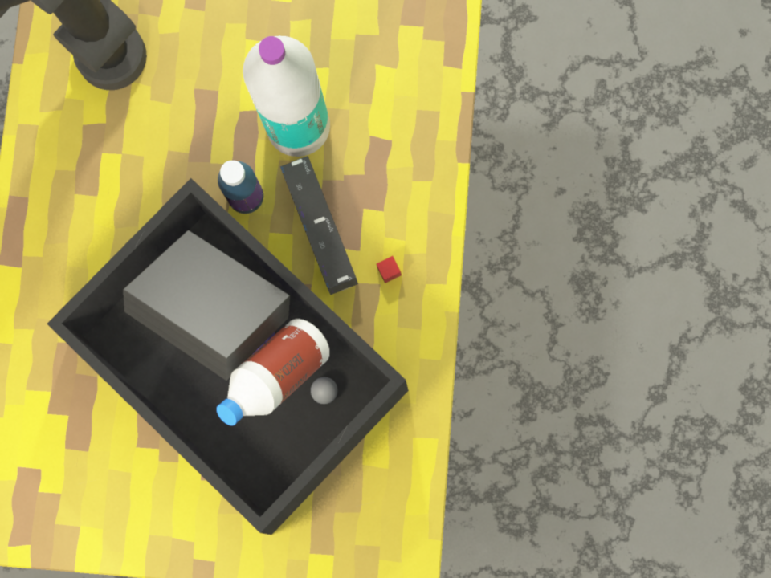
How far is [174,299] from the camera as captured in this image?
1832 millimetres

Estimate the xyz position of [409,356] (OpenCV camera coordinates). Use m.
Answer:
(0.031, 0.090, 1.977)

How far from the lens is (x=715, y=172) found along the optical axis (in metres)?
2.79

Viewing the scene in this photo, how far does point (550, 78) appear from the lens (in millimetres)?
2841

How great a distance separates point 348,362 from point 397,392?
0.389ft

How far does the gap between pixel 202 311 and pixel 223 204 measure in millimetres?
245

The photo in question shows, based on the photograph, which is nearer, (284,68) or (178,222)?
(284,68)

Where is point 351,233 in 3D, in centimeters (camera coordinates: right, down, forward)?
(-4.6, -7.5, 201.1)

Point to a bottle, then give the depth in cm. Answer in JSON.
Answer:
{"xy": [240, 187], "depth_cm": 192.0}

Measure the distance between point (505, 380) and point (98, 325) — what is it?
964 mm

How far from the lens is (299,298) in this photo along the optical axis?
1941 mm

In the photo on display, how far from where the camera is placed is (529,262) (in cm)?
277.7

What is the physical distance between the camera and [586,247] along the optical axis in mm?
2778

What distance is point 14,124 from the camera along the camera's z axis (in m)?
2.06

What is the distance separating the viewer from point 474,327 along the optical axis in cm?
276.0

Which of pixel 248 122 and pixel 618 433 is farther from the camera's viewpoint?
pixel 618 433

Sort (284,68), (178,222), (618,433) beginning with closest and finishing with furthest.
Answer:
(284,68)
(178,222)
(618,433)

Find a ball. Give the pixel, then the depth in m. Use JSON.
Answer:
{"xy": [324, 390], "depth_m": 1.935}

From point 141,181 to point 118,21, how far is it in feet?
0.73
